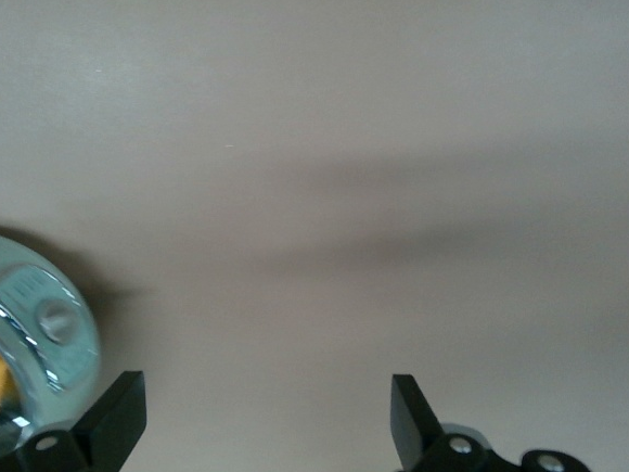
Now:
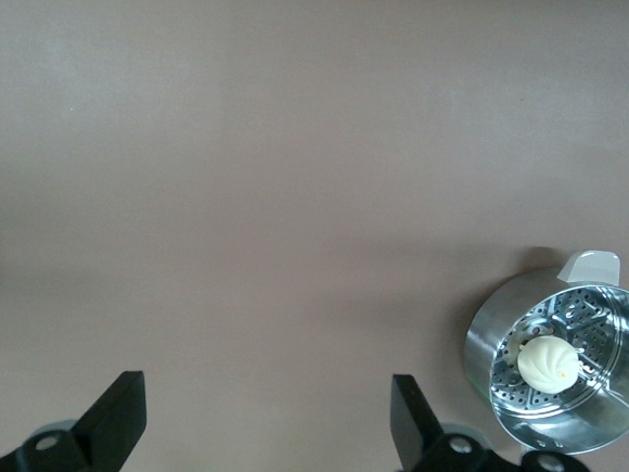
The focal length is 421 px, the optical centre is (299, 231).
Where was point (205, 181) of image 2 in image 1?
[396, 199]
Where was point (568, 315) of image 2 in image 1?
out of view
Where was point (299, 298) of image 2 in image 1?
[514, 310]
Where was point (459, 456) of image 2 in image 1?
on the gripper
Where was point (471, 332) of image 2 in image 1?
out of view
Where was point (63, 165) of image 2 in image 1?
[229, 213]
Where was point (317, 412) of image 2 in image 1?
[540, 427]
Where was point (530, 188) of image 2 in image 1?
out of view
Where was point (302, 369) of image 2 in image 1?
[521, 385]
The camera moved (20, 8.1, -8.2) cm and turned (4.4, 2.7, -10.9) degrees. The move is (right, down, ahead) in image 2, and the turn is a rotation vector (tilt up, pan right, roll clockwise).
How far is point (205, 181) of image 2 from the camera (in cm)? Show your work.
Same point in image 1: (396, 199)
Lens distortion: small
Corrected for the turn = (396, 199) rotated by (-4.4, -2.7, 10.9) degrees = (377, 248)
Parallax in x = 377 − 205 = 172 px
Pixels from centre = 377 − 299 = 78 px
Depth = (focal length × move right − pixels from centre × move ahead) ÷ parallax = (421 × 20 − 78 × (-8.2)) ÷ 172 = (8420 − (-639.6)) ÷ 172 = 9059.6 ÷ 172 = 52.7 cm
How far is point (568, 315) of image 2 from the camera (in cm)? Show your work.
Same point in image 1: out of view, so can't triangulate
Depth by eye ≈ 58.5 cm
